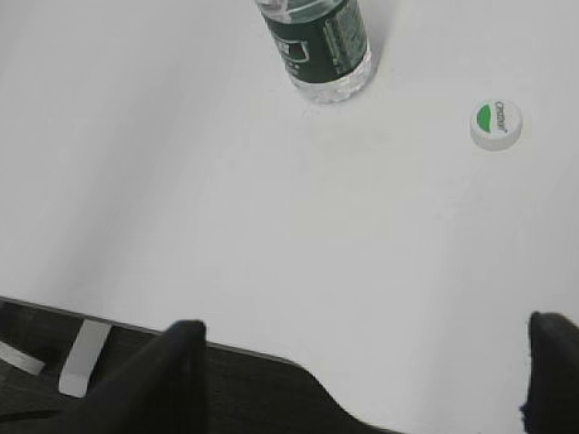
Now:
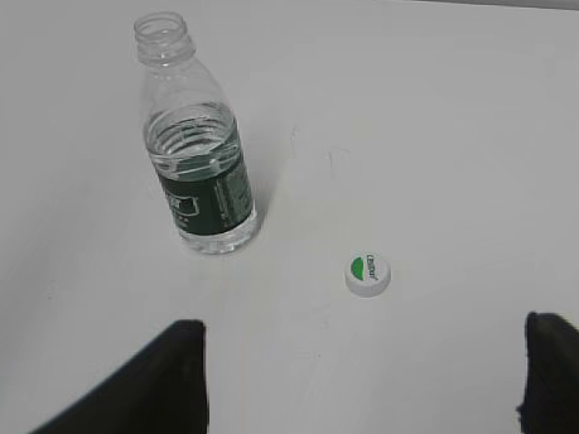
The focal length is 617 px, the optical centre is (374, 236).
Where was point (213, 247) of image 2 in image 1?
[327, 96]
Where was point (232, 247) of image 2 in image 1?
[347, 95]
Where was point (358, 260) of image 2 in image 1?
[486, 108]
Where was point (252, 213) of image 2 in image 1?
[367, 55]
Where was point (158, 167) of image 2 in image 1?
[262, 7]
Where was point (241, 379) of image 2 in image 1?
[359, 238]
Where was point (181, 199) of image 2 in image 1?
[289, 44]
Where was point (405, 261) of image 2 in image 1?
[540, 109]
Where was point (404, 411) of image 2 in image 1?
[532, 279]
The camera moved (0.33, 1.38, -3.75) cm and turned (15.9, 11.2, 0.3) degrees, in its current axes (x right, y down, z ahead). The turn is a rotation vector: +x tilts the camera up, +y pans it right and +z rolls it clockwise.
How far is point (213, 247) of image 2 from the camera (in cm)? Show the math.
Match in image 1: (327, 96)
Lens distortion: small
Without the rotation = (327, 96) rotated by (-15.9, -11.2, -0.3) degrees = (204, 269)
Disparity in y = 269 - 247 = 22 px
Pixels from centre = 269 - 236 = 33 px
Depth = (focal length * move down - pixels from centre * move ahead) / disparity = (617 * 1.38 - 33 * (-3.75)) / 22 = (851.46 - (-123.75)) / 22 = 975.21 / 22 = 44.3 cm
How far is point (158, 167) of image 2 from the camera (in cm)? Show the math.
Match in image 1: (262, 7)
Lens distortion: small
Without the rotation = (262, 7) rotated by (-15.9, -11.2, -0.3) degrees = (141, 182)
Disparity in x = 141 - 158 = -17 px
Pixels from centre = 141 - 374 = -233 px
Depth = (focal length * move right - pixels from centre * move ahead) / disparity = (617 * 0.33 - (-233) * (-3.75)) / (-17) = (203.61 - 873.75) / (-17) = -670.14 / (-17) = 39.4 cm
